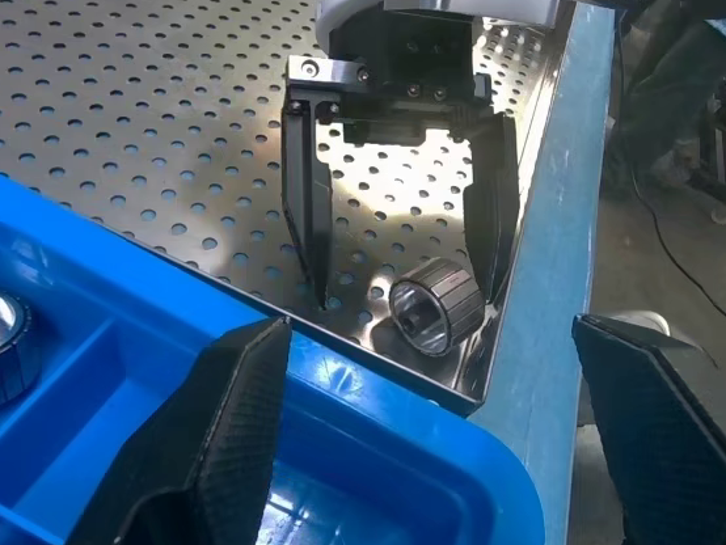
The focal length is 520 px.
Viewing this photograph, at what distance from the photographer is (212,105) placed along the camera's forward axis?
283 millimetres

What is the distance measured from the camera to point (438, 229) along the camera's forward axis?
0.852ft

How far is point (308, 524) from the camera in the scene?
157mm

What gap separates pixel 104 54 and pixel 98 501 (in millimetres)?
293

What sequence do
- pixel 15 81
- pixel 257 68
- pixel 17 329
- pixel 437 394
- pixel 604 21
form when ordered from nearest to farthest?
1. pixel 17 329
2. pixel 437 394
3. pixel 15 81
4. pixel 257 68
5. pixel 604 21

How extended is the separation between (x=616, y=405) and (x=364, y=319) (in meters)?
0.137

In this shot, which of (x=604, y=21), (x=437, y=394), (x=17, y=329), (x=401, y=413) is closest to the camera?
(x=401, y=413)

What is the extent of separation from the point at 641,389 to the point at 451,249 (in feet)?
0.586

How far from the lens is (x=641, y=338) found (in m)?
0.084

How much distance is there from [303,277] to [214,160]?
81mm

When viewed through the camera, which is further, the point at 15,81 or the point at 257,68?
the point at 257,68

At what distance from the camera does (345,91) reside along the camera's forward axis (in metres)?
0.184

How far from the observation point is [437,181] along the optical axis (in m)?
0.284

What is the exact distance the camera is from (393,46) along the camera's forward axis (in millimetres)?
176

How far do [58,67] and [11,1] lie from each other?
0.068 metres

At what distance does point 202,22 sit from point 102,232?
234 millimetres

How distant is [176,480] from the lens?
60 mm

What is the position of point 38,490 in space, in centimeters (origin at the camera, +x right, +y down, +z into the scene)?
(-9.1, 6.2, 14.4)

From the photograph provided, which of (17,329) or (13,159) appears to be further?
(13,159)

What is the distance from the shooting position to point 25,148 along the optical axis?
0.233 m

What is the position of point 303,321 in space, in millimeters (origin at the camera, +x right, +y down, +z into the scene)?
(-21, 18, 184)

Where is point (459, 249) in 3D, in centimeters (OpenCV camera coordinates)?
(4.8, -1.1, 25.7)

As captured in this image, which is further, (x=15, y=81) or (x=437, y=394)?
(x=15, y=81)
